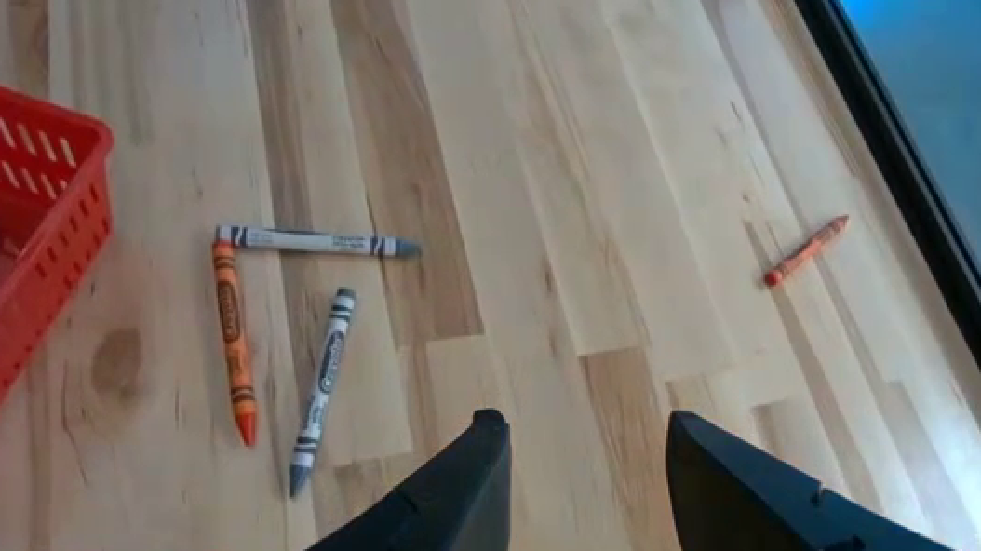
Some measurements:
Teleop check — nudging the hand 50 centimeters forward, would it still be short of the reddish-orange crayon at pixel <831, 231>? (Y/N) N
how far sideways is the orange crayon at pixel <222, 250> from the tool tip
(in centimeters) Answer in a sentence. Compared with the fingertips, the orange crayon at pixel <222, 250> sits off to the side by 15.2 centimeters left.
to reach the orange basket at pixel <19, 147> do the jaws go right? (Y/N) N
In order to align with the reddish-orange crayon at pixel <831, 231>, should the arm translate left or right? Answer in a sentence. Measured against the claw, the reddish-orange crayon at pixel <831, 231> lies right.
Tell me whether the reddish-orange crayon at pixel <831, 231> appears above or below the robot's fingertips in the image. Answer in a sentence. The reddish-orange crayon at pixel <831, 231> appears above the robot's fingertips in the image.
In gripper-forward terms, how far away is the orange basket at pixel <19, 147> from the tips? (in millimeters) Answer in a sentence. Measured along the approach axis, the fingertips are short of the orange basket at pixel <19, 147> by 142 millimeters.
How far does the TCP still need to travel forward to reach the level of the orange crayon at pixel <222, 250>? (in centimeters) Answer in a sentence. The approach-axis offset between the TCP and the orange crayon at pixel <222, 250> is 16.4 centimeters.
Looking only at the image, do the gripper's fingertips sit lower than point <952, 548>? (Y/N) N.
